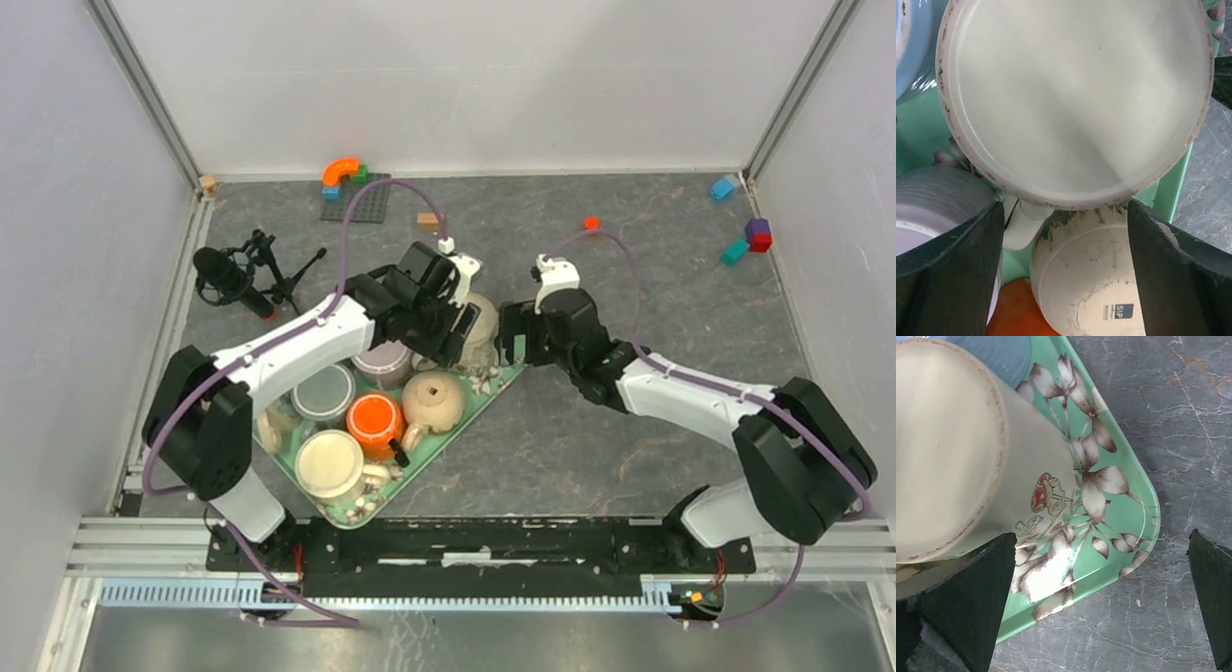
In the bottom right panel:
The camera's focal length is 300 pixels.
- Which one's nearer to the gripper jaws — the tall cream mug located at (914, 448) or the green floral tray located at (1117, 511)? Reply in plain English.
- The green floral tray — that one's closer.
